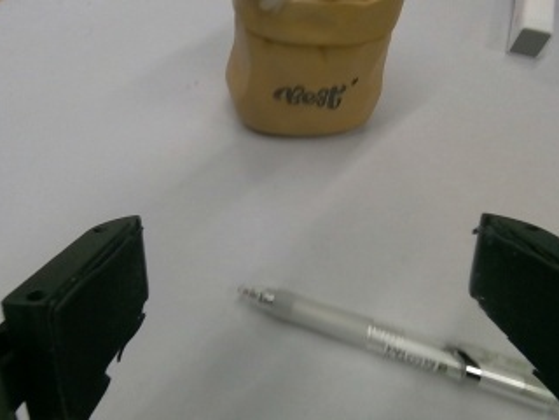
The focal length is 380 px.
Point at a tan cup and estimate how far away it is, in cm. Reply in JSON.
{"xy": [308, 55], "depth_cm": 16.3}
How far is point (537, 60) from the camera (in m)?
0.247
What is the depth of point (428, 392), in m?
0.144
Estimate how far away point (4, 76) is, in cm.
24.2
